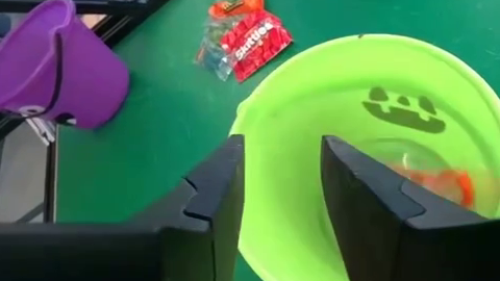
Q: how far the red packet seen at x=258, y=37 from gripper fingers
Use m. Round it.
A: The gap between the jaw tips and the red packet seen at x=258, y=37 is about 0.30 metres.
